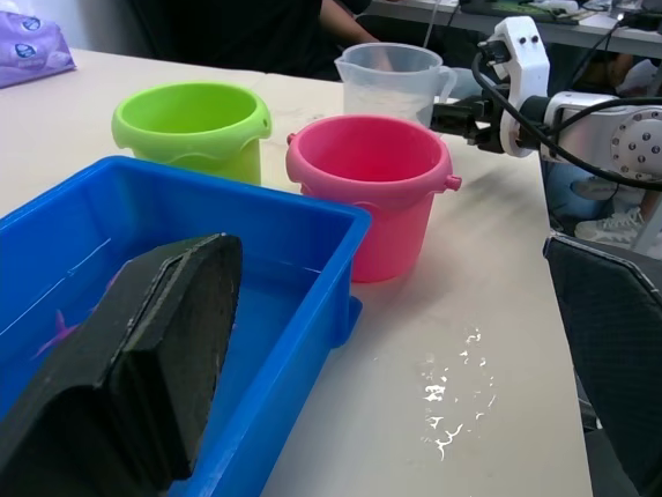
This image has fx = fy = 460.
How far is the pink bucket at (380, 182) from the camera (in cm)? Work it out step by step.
Actual size ≈ 12.0 cm
Edges: (340, 117), (421, 248)
Apparent size = √((421 - 340)² + (248 - 117)²) = 154 px
Depth = focal length × actual size / apparent size = 460 × 12.0 / 154 = 35.8 cm
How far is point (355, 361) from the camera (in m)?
0.29
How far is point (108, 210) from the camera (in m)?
0.31
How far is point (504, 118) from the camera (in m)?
0.43
